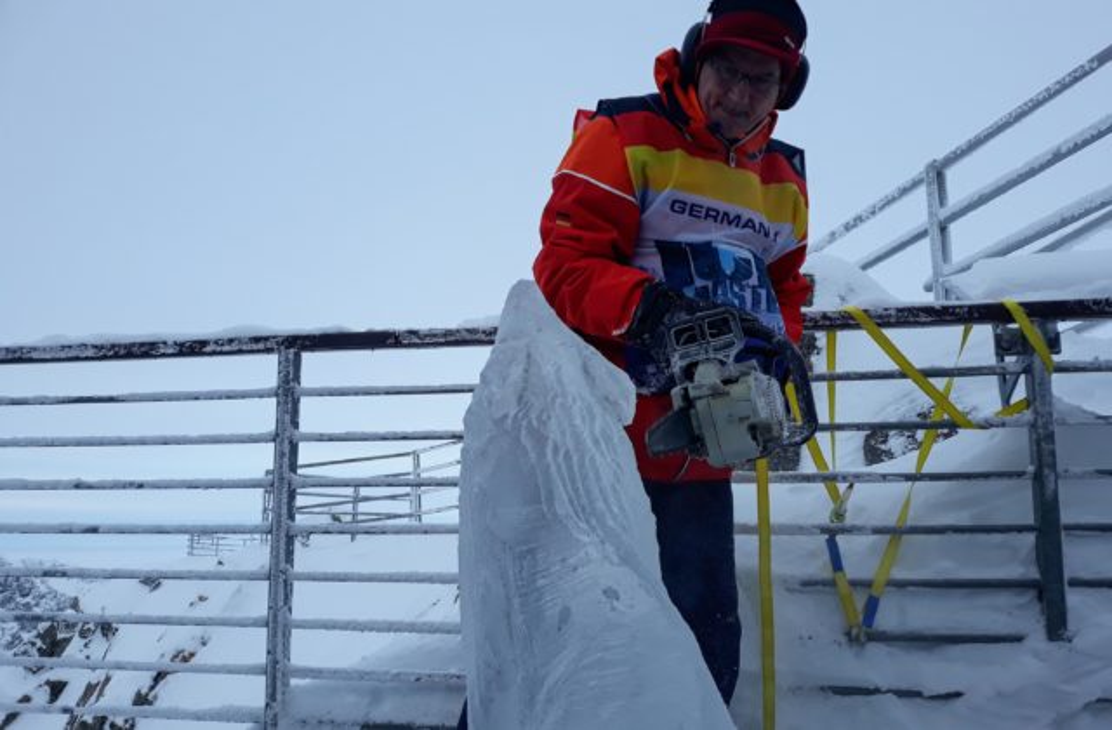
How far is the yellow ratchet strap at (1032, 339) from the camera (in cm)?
225.4
